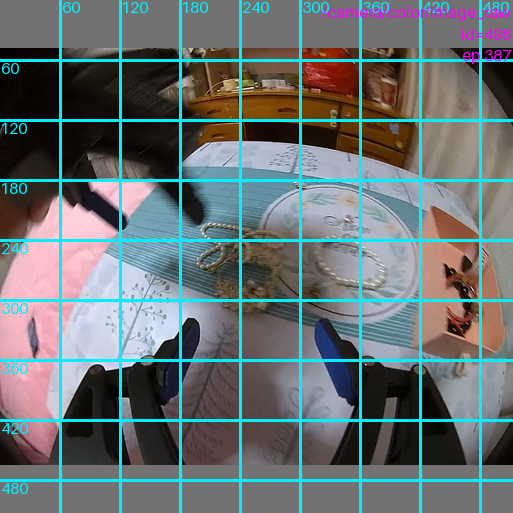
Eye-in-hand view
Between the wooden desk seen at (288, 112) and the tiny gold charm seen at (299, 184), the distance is 30 in.
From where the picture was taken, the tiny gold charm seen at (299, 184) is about 10 in away.
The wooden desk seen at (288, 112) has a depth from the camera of 28 in.
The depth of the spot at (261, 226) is 9 in.
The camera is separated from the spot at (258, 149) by 14 in.
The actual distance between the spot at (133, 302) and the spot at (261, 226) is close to 7 in.
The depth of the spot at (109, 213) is 6 in.
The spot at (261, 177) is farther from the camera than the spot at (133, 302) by 4 in.
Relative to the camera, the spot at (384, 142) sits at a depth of 24 in.
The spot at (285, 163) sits 12 in from the camera.
